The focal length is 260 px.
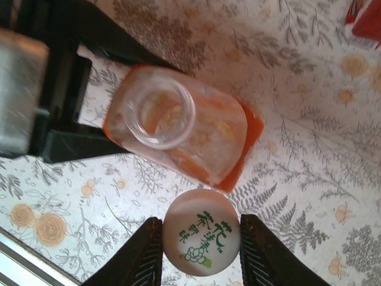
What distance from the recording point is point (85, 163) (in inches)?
12.27

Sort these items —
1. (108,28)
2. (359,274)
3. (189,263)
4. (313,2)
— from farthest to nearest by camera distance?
(313,2), (359,274), (108,28), (189,263)

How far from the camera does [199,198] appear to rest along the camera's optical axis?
93 millimetres

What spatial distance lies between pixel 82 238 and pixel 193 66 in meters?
0.244

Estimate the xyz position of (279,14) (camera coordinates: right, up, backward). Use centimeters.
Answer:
(10.6, 15.3, -30.0)

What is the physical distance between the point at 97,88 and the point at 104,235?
0.582 feet

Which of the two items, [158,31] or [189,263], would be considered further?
[158,31]

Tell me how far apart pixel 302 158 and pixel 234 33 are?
0.166 meters

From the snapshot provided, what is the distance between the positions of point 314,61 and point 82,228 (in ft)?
1.107

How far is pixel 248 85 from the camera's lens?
0.979ft

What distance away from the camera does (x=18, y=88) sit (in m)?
0.088

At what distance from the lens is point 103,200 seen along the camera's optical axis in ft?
1.006

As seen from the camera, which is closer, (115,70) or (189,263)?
(189,263)

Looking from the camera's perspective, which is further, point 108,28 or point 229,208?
point 108,28

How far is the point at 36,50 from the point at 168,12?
259 millimetres

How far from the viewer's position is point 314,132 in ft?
0.945

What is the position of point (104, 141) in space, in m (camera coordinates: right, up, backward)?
(-0.054, 0.001, -0.161)

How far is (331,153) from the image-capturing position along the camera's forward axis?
0.285m

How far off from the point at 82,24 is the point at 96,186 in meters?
0.207

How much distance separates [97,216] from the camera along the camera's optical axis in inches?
12.05

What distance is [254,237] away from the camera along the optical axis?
0.072m

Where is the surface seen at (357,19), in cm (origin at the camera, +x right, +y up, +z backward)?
(17.5, 12.9, -26.2)

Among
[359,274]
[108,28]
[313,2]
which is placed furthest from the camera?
[313,2]
